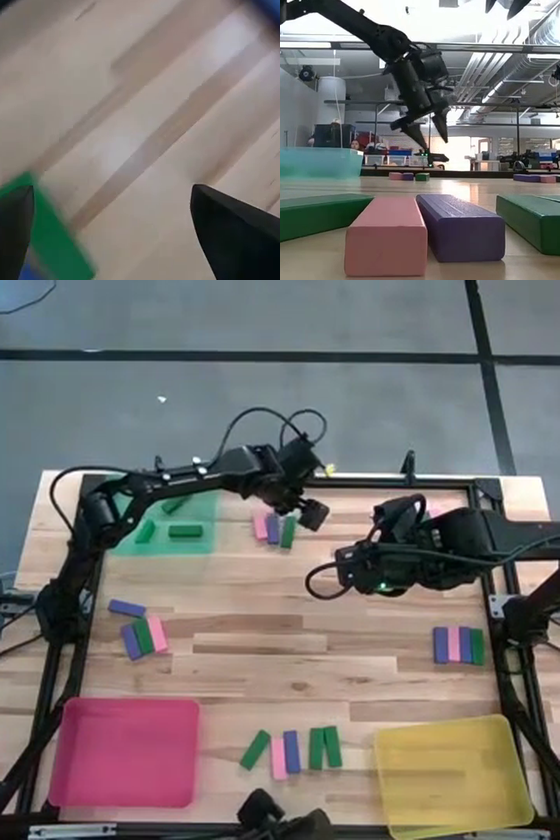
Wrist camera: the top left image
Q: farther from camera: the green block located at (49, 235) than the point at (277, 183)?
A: Nope.
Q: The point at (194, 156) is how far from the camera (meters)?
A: 0.21m.
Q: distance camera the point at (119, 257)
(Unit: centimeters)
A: Close to 18cm.
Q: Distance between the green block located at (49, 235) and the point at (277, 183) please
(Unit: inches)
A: My estimate is 7in.
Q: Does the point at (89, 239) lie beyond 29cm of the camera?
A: Nope.
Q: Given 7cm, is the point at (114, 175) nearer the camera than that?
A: Nope.
